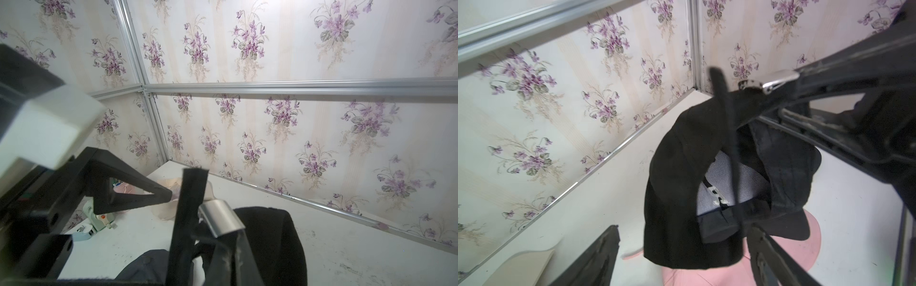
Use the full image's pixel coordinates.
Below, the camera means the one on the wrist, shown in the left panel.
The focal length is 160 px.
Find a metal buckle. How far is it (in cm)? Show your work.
Location: (220, 219)
Endpoints: (209, 199), (230, 232)
Span in the image = √((230 − 209)² + (232 − 199)²) = 39 px
Real span ≈ 2.2 cm
Distance from the camera = focal length × real span / span in the image = 160 × 2.2 / 39 = 9.0 cm
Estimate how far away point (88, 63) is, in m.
0.61
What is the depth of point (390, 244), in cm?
44.2
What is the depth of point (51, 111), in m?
0.07
